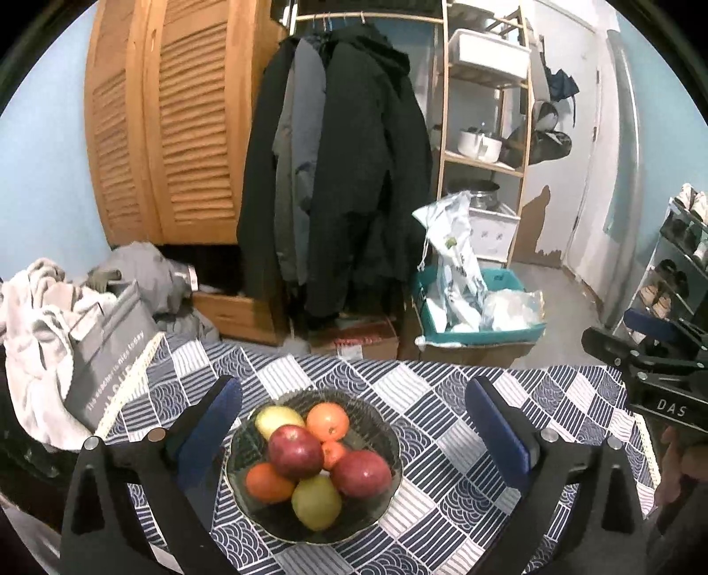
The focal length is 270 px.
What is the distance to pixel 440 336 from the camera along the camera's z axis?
603 millimetres

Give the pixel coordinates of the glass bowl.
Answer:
(381, 500)

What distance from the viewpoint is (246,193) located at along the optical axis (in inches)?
23.37

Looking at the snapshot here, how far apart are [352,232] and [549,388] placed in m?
0.55

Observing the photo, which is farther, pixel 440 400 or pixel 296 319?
pixel 296 319

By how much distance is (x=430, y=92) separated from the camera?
0.78 meters

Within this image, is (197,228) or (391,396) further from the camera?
(197,228)

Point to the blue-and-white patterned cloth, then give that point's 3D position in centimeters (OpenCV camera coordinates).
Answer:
[465, 442], at (18.1, 23.2, 36.5)

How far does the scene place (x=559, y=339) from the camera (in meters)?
1.07

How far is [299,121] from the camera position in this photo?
48.9cm

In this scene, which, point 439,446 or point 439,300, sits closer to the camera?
point 439,446

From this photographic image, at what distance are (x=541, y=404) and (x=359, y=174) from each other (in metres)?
0.61

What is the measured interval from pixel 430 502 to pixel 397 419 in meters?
0.15

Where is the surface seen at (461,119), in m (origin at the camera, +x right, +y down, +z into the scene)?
(0.427, -0.698, 0.829)

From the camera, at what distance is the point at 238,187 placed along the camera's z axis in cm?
63.5

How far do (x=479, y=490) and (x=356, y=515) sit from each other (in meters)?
0.19

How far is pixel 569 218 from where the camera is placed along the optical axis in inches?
55.53

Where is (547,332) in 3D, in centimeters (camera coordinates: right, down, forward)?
(98.6, 17.2, 111.1)

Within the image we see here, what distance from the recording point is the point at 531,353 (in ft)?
3.32
